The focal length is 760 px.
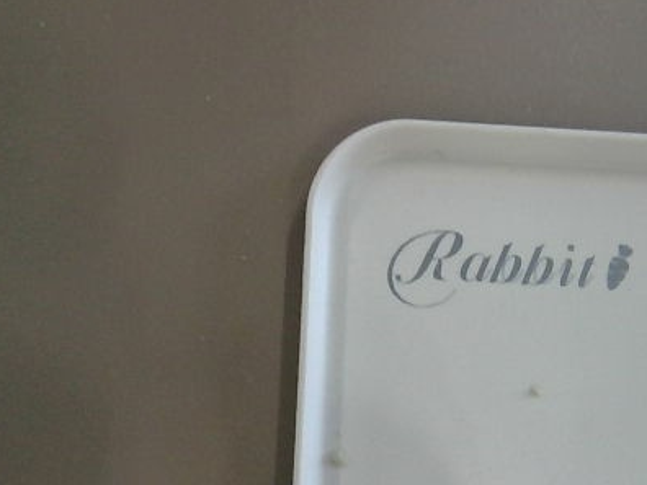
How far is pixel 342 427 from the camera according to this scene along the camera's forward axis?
25.3 cm

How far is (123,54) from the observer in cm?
28.1

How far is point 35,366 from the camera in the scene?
25.6 cm

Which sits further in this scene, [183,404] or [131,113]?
[131,113]

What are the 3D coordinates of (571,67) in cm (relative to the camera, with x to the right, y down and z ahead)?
(9.3, -6.6, 28.6)

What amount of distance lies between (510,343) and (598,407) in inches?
1.47

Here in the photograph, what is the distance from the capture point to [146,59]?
28.1 centimetres

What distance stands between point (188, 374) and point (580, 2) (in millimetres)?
202

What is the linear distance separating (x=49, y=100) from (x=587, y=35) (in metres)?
0.200

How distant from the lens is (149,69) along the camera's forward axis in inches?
11.04

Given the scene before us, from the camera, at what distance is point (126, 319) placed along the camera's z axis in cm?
26.0

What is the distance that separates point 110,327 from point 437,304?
11.2 centimetres

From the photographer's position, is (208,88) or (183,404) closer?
(183,404)

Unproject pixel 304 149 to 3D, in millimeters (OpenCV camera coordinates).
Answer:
(-7, -33, 276)

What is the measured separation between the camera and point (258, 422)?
0.832ft

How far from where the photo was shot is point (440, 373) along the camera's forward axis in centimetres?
25.8

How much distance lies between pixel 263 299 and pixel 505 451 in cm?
9.7

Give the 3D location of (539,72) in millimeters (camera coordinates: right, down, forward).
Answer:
(81, -63, 285)

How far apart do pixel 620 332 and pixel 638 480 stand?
0.051 m

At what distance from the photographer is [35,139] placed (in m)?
0.273
